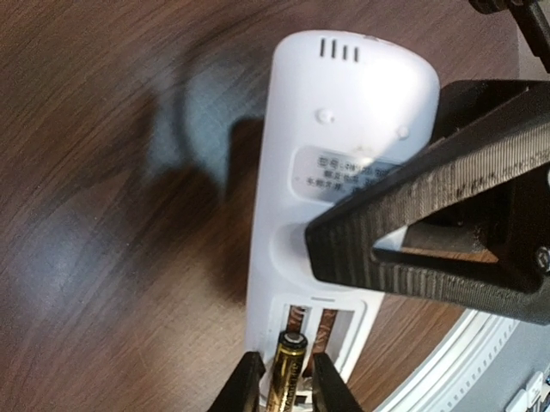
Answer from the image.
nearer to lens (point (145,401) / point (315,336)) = point (315,336)
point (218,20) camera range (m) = 0.130
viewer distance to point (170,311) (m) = 0.147
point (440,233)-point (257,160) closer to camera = point (440,233)
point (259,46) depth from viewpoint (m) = 0.139
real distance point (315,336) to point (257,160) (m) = 0.093
